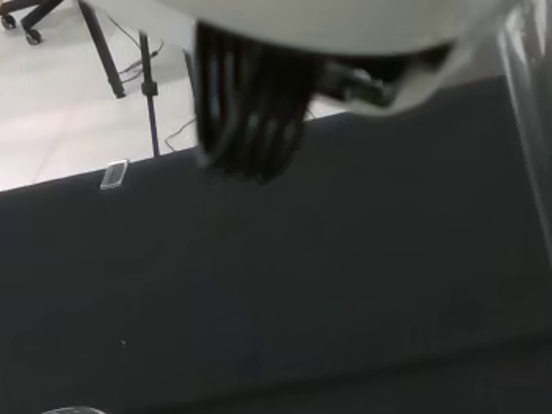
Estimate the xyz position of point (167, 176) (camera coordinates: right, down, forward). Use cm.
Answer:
(-9.1, -2.5, 79.9)

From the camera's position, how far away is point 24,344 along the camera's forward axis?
633mm

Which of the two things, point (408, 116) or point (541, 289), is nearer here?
point (541, 289)

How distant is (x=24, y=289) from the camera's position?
69.8cm

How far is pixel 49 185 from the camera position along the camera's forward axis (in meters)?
0.849

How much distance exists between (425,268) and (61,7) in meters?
4.149

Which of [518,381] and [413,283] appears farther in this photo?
[413,283]

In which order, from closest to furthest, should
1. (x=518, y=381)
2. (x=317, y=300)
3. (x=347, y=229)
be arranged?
(x=518, y=381), (x=317, y=300), (x=347, y=229)

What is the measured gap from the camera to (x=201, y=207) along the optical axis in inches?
28.92

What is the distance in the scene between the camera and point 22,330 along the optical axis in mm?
649

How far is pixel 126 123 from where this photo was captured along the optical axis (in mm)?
3057

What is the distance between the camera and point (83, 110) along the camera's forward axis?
10.691 feet

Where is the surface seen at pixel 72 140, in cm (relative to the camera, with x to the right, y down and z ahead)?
(-64.1, -21.1, 305.3)

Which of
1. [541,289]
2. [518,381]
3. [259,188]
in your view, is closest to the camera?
[518,381]

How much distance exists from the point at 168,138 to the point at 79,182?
202.3 centimetres

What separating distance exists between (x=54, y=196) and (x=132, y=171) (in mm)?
70

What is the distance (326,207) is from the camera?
682 millimetres

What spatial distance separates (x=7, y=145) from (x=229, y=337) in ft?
9.043

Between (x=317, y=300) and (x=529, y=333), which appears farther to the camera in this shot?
(x=317, y=300)

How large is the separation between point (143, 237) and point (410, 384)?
287 millimetres

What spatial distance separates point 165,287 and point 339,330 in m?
0.147

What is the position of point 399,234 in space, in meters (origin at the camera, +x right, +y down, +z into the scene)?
(0.081, 0.018, 0.626)

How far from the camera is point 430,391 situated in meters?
0.489
